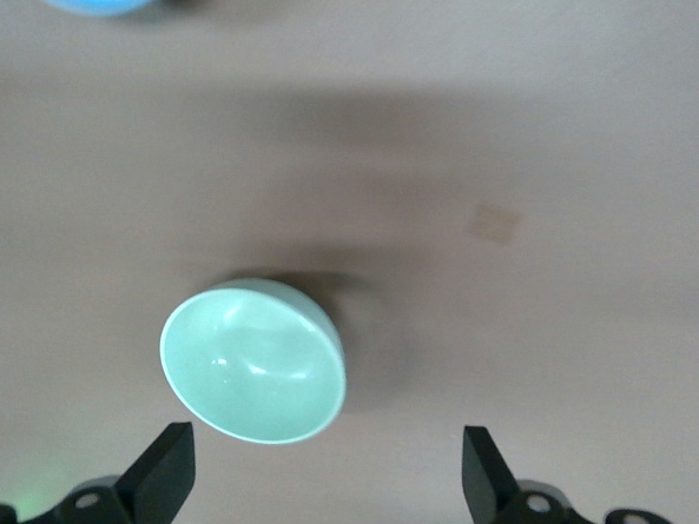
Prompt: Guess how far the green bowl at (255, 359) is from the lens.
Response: roughly 14.2 inches

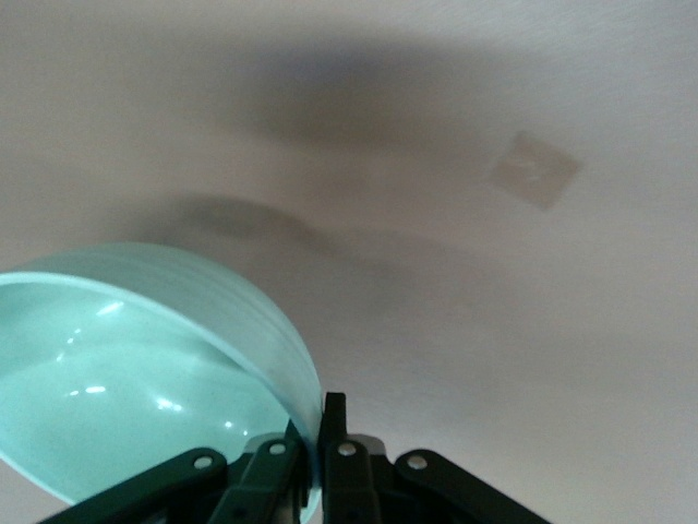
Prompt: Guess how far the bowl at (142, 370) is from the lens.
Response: roughly 6.9 inches

